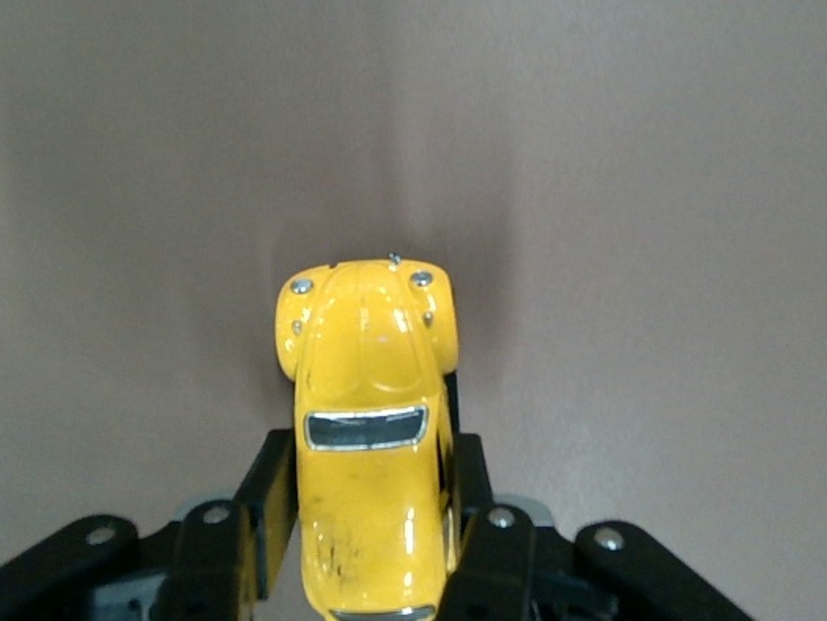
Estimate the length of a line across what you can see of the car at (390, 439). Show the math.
Real size ≈ 3.8 cm
Endpoints: (296, 450), (452, 433)
Apparent size = √((452 − 296)² + (450 − 433)²) = 157 px
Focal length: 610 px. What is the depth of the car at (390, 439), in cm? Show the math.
Distance from the camera = focal length × real size ÷ apparent size = 610 × 3.8 ÷ 157 = 14.8 cm
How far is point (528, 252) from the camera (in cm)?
17.0
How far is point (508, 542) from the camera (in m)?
0.11
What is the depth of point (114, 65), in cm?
16.6
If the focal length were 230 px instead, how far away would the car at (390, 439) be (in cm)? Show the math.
Distance from the camera = focal length × real size ÷ apparent size = 230 × 3.8 ÷ 157 = 5.6 cm
